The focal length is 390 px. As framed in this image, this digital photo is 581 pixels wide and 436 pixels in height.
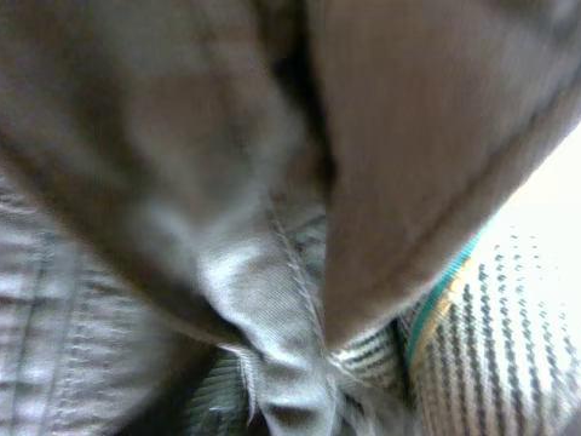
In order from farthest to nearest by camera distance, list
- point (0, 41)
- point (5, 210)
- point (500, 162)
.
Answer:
point (5, 210)
point (0, 41)
point (500, 162)

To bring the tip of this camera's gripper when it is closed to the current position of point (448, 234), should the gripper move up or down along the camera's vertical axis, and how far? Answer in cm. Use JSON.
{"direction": "up", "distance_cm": 3.1}

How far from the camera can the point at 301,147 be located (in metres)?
0.111

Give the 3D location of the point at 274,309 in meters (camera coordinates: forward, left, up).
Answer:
(0.110, 0.004, -0.025)

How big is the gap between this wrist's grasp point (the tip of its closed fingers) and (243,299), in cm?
2.9

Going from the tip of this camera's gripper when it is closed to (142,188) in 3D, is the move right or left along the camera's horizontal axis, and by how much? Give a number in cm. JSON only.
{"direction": "left", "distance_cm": 5.1}

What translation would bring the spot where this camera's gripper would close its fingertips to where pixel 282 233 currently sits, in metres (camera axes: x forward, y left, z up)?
(0.021, 0.010, 0.030)

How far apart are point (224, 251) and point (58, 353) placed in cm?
7.5

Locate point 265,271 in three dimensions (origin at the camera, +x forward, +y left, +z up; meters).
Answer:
(0.113, 0.007, -0.015)

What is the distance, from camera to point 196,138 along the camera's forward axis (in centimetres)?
11.2

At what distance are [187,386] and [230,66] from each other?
77 millimetres

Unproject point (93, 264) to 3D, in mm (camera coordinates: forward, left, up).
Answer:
(131, 63, -15)

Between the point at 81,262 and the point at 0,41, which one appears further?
the point at 81,262

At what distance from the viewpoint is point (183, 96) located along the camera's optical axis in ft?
0.354

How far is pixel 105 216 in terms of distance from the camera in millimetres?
121

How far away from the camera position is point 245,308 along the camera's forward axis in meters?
0.110

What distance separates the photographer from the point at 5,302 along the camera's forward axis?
0.427 feet

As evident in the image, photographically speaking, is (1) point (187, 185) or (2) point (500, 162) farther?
(1) point (187, 185)

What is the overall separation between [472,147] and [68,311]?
0.436 ft

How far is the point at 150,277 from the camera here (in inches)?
5.02

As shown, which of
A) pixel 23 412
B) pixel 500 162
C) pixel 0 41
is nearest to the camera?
pixel 500 162

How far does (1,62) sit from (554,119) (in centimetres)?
12.4

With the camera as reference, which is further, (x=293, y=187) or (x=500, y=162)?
(x=293, y=187)

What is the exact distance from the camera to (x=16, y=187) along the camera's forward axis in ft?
0.373

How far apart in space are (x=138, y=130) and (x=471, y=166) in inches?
3.41

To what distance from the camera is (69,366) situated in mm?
145

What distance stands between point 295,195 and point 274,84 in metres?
0.031
